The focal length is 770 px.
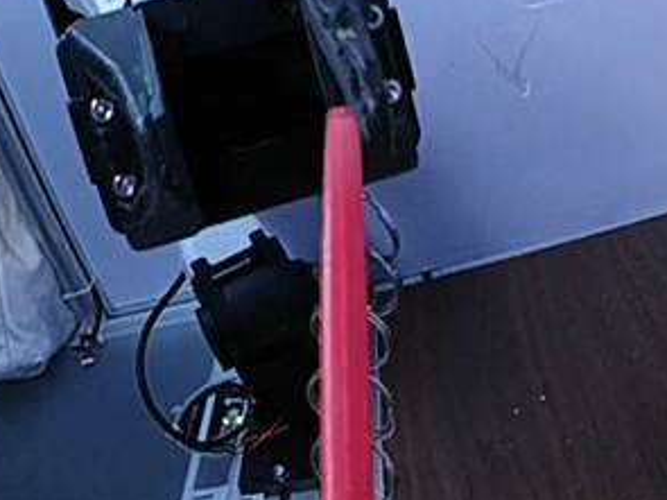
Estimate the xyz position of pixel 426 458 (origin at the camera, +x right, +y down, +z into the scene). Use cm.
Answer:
(6.5, 14.9, 53.3)

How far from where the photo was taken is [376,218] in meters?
0.764

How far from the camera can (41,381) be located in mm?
762

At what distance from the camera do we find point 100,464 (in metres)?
0.622

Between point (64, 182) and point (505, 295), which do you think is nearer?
point (505, 295)

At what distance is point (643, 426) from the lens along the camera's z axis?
489mm

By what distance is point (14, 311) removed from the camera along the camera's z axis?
73.4 centimetres

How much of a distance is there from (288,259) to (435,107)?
264 mm

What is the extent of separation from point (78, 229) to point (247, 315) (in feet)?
1.137

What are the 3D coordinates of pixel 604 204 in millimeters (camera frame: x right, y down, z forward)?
(284, -44, 771)

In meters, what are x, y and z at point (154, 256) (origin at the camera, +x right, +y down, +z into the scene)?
(-0.191, 0.009, 0.807)

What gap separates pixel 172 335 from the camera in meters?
0.769

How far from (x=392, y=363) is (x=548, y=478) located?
0.627ft

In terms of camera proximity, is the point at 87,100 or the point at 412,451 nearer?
the point at 87,100

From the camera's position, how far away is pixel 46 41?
0.690 metres

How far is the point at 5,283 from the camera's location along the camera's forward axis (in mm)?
732

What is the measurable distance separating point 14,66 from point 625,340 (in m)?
0.614

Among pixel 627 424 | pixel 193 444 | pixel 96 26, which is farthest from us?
pixel 193 444

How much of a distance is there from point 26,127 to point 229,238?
0.329 metres

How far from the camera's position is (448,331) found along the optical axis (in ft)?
2.130

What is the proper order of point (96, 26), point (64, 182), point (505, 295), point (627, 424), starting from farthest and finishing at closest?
1. point (64, 182)
2. point (505, 295)
3. point (627, 424)
4. point (96, 26)

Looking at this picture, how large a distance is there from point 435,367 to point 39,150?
452mm

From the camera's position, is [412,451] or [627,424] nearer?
[627,424]
